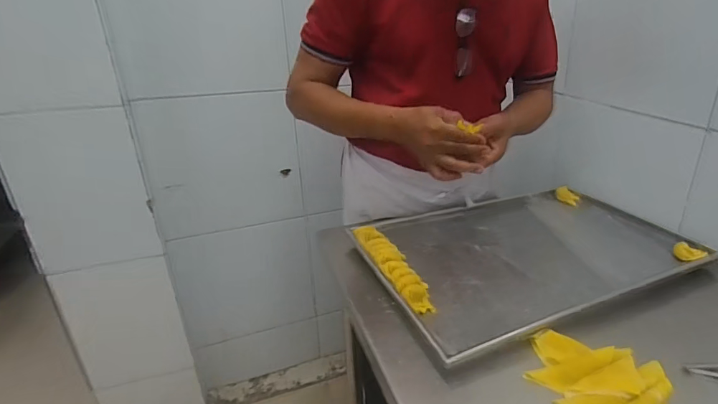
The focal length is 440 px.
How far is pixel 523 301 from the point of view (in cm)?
67.4

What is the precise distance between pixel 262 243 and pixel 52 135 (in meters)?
0.609

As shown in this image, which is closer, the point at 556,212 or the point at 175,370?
the point at 556,212

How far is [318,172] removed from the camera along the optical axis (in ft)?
4.537

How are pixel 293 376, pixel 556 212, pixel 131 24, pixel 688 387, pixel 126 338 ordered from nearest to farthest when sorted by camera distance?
1. pixel 688 387
2. pixel 556 212
3. pixel 131 24
4. pixel 126 338
5. pixel 293 376

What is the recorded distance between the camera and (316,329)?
1612 mm

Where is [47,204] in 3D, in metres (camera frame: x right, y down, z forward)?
(-0.729, 0.005, 1.135)

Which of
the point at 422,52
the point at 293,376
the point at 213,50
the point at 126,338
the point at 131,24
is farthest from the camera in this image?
the point at 293,376

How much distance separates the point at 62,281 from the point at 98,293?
0.086 m

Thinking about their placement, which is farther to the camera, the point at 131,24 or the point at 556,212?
the point at 131,24

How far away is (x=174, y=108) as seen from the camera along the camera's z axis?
1195 millimetres

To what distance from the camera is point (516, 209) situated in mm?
988

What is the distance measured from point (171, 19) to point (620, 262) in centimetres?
115.1

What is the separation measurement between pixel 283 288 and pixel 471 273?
91.2 centimetres

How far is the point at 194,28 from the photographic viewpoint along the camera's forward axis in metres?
1.153

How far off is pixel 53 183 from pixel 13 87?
22.4 centimetres

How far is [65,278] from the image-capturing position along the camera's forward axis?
3.934 feet

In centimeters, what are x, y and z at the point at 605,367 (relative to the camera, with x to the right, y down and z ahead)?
(31.7, 21.4, 52.9)

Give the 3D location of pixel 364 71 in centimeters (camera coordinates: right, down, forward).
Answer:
(1.4, -26.2, 88.1)

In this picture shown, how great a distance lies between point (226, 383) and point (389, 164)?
1.065 metres

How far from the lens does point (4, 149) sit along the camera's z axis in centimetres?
106.7

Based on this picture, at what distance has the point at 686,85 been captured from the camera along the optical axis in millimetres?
821

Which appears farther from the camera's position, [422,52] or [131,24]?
[131,24]
